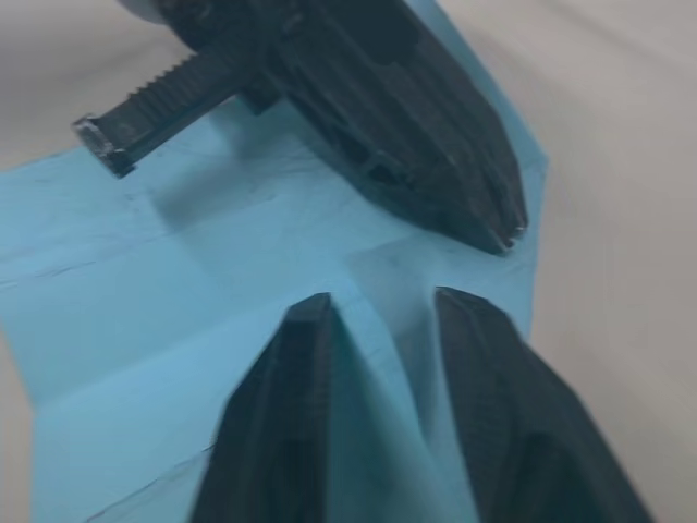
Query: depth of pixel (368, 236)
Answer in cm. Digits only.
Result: 11.4
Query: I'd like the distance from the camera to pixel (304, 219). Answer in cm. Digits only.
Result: 11.7
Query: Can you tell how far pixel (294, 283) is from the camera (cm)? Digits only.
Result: 10.7
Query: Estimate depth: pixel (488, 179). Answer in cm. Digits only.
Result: 9.6
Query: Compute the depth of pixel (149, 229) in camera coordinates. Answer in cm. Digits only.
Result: 11.6
